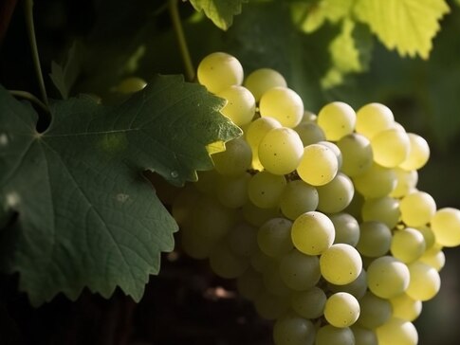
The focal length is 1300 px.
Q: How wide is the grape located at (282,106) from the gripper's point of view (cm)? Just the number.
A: 1.5
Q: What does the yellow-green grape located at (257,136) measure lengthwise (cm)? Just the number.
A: 1.7
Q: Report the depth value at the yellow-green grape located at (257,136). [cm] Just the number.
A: 43.1
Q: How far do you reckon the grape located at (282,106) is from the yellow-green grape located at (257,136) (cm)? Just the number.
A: 1.4
